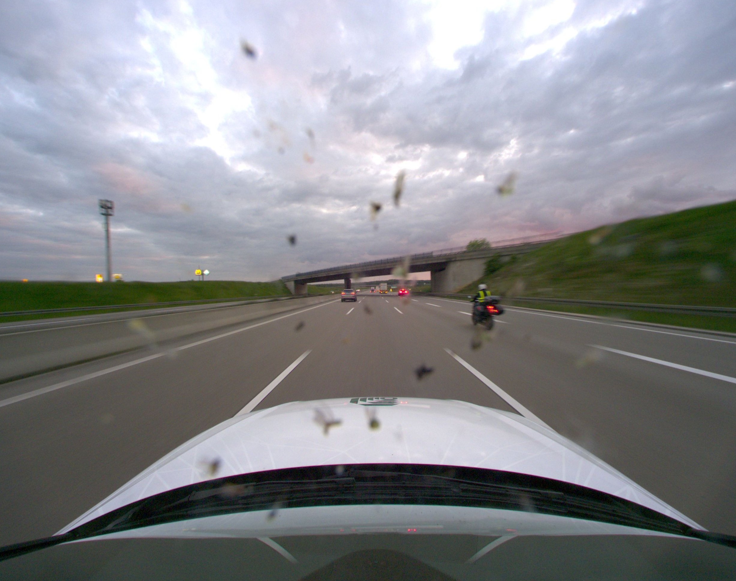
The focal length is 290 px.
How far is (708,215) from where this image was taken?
1778cm

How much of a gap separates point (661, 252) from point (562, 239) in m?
18.3

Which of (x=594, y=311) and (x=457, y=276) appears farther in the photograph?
(x=457, y=276)

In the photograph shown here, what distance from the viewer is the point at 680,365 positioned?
17.4ft

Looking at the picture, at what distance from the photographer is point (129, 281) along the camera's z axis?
136 ft

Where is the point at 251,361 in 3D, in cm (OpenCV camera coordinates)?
(-243, 147, 612)

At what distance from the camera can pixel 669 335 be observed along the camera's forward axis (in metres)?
8.45

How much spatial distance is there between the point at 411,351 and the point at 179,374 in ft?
15.6

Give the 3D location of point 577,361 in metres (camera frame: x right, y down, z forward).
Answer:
(4.16, 1.38, 5.74)

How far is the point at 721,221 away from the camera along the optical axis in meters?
16.4

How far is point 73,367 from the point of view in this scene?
5991 millimetres

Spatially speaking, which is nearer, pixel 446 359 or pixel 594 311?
pixel 446 359

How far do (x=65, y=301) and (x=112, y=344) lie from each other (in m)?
32.3

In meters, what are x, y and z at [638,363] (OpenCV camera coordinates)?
(5.12, 1.37, 5.46)

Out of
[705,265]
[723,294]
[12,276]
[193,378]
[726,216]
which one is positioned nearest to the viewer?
[193,378]

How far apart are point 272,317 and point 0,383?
11.5 meters

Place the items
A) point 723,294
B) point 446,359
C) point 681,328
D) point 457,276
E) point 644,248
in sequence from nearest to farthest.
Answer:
point 446,359 < point 681,328 < point 723,294 < point 644,248 < point 457,276

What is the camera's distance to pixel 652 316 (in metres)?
12.2

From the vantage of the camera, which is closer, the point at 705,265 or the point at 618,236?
the point at 705,265

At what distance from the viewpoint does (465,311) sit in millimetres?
18144

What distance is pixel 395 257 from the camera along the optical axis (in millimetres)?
62964

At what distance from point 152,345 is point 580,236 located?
3715 centimetres

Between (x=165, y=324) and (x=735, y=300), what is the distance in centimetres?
2131
